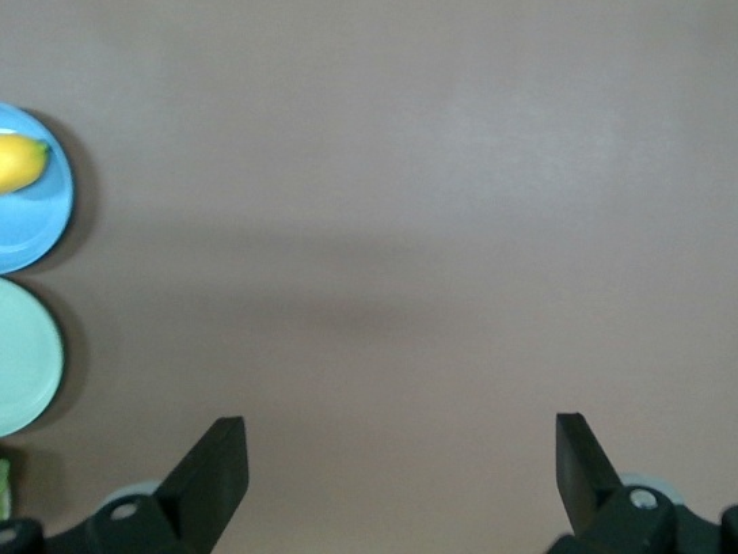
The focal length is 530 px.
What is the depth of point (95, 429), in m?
0.651
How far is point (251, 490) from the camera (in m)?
0.658
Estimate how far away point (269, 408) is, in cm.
65.0
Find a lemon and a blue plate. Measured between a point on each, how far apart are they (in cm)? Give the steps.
Lemon: at (22, 154), depth ~ 57.6 cm
Blue plate: at (34, 213), depth ~ 61.2 cm
Gap across the image ~ 6.7 cm
Depth gap = 61.2 - 57.6 = 3.6 cm
Total distance = sqrt(gap across the image**2 + depth gap**2) = sqrt(6.7**2 + 3.6**2) = 7.6 cm
